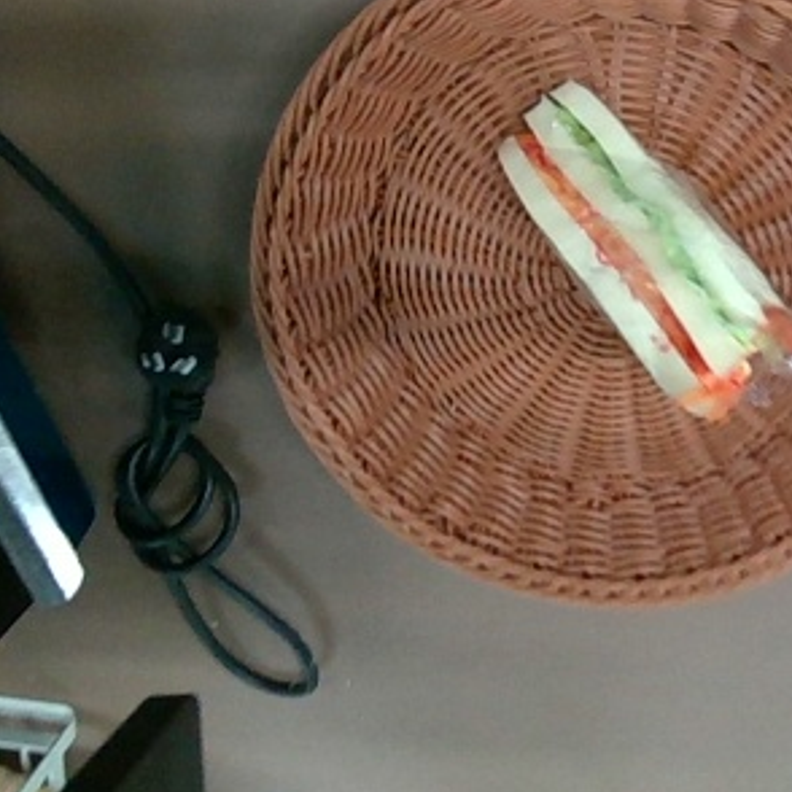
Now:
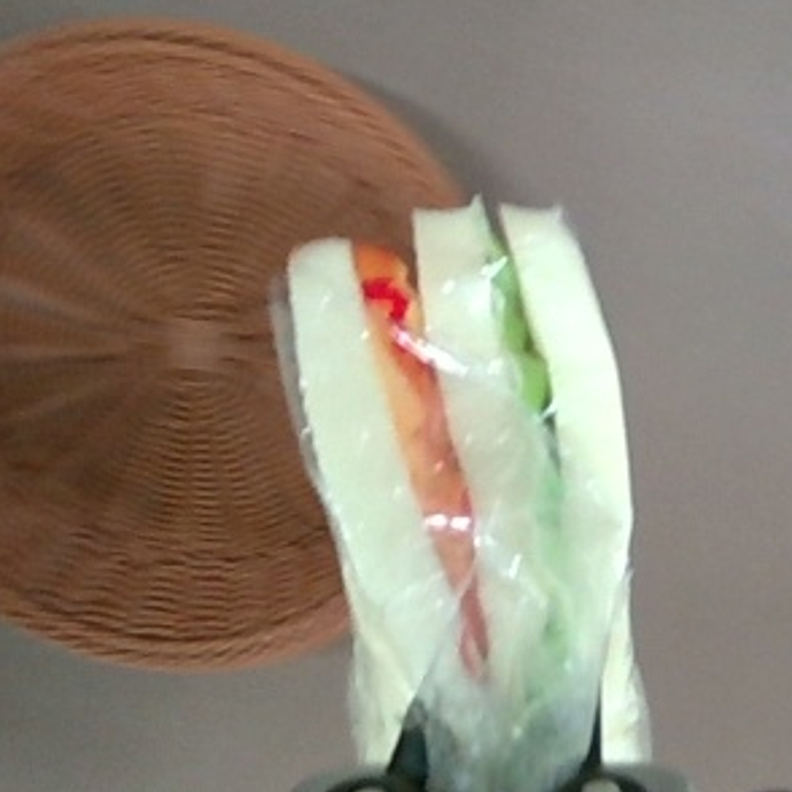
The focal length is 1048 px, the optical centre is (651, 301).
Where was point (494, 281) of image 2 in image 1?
moved
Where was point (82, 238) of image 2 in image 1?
[472, 191]
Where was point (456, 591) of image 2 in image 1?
moved
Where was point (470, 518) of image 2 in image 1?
moved
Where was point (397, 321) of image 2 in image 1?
moved
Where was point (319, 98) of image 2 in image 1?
out of view
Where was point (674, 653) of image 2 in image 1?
out of view
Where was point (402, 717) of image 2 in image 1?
on the gripper
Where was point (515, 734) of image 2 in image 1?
moved
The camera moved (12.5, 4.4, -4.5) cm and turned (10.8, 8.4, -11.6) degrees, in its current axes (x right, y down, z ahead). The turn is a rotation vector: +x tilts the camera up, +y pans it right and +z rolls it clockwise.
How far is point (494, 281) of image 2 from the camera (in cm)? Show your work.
Same point in image 1: it moved, so can't triangulate
Depth by eye ≈ 16.2 cm
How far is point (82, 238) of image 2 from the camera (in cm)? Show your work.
Same point in image 1: (472, 191)
Lens distortion: small
With the camera's turn undone = (472, 191) rotated by (-10.8, -8.4, 11.6) degrees = (317, 337)
Disparity in x = 317 - 82 = 235 px
Pixels from centre = 317 - 651 = -334 px
Depth = (focal length · move right - pixels from centre · move ahead) / disparity = (1048 · 12.5 - (-334) · (-4.5)) / 235 = (13100 - 1503) / 235 = 11597 / 235 = 49.3 cm
